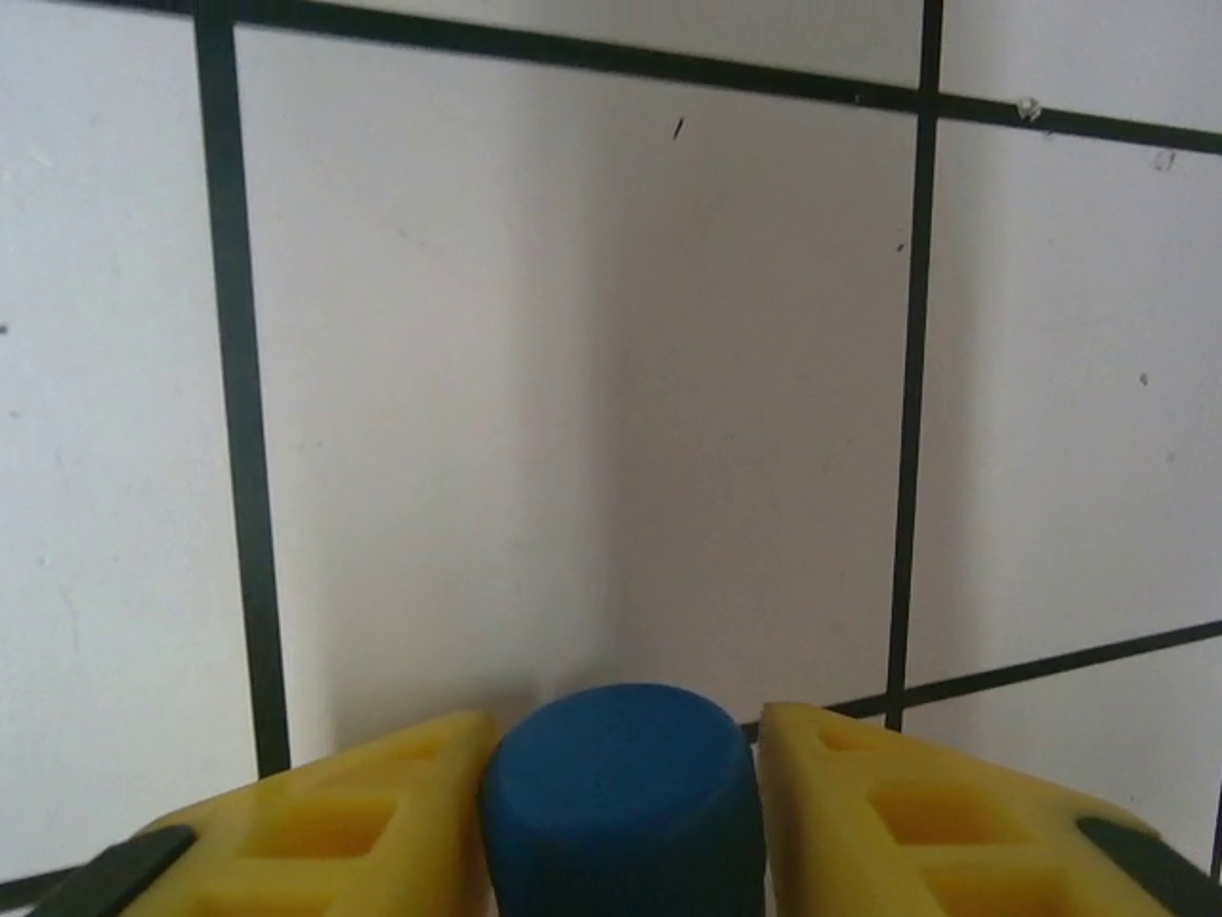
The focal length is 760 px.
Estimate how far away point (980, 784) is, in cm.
6.8
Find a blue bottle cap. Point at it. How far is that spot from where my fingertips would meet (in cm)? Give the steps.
Where the fingertips would meet: pixel (627, 745), depth ≈ 9.3 cm
Blue bottle cap: pixel (619, 793), depth ≈ 7.3 cm
Forward = object depth − fingertip depth = 7.3 − 9.3 = -2.0 cm
Right of the fingertips ≈ -0.1 cm
Down from the fingertips ≈ -0.3 cm
Distance = √(forward² + right² + down²) = √((-2.0)² + (-0.1)² + (-0.3)²) = 2.0 cm
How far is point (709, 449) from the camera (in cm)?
11.2
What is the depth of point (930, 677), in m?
0.135
